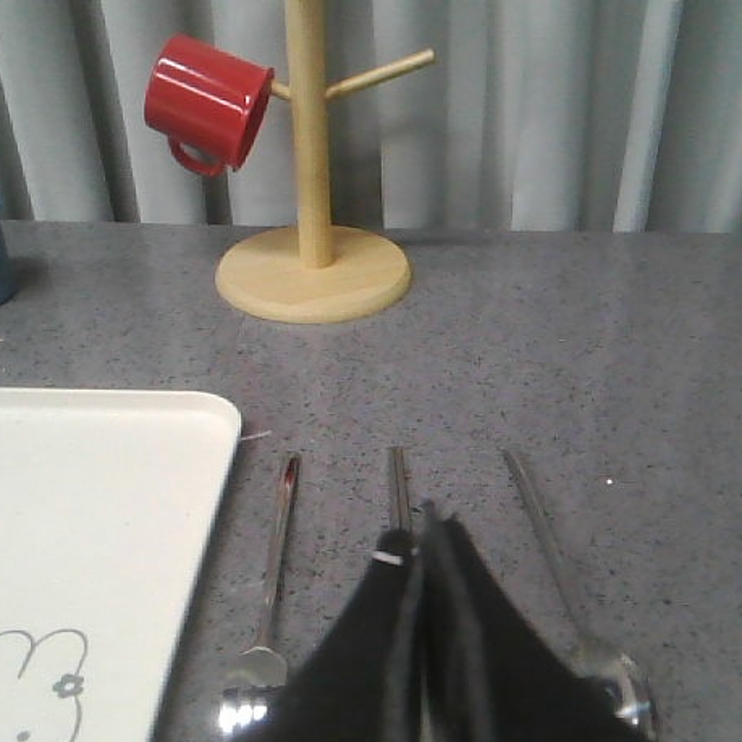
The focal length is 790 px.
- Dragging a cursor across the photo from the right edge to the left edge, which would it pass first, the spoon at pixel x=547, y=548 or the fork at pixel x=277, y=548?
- the spoon
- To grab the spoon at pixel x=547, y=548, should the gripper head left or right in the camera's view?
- right
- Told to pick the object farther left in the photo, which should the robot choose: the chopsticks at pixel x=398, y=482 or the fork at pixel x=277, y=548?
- the fork
